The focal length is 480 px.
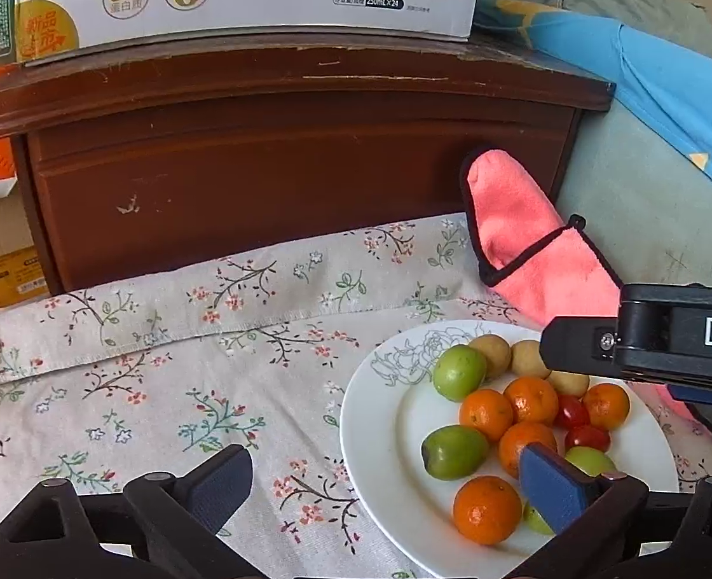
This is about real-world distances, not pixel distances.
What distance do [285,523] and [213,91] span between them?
23.2cm

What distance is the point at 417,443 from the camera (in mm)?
242

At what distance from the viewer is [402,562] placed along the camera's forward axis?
0.187 meters

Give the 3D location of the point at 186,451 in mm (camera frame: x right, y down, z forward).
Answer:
(-89, 82, 226)

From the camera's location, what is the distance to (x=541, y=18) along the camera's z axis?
42.3cm

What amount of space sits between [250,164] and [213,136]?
3.3 cm

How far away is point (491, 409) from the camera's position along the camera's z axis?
23.4 centimetres

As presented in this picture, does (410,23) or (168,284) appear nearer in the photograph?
(168,284)

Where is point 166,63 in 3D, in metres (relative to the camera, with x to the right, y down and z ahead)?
(-0.105, -0.126, 0.226)

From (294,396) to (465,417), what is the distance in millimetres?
97

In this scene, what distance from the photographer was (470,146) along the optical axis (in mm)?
360

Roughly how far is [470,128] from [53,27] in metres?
0.312

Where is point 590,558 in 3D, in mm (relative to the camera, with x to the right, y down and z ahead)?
(37, 42, 60)

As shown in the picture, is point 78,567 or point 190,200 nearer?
point 78,567

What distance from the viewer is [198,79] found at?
9.43 inches

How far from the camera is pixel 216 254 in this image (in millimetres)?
326

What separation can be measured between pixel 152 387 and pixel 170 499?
20.0cm

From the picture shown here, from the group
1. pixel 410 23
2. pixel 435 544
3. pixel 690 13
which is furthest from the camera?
pixel 690 13

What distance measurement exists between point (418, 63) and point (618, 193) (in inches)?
8.87

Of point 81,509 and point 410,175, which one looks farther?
point 410,175

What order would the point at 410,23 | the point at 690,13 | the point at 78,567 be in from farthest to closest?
the point at 690,13 > the point at 410,23 > the point at 78,567

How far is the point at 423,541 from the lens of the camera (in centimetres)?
18.5

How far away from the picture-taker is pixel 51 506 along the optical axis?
0.076m
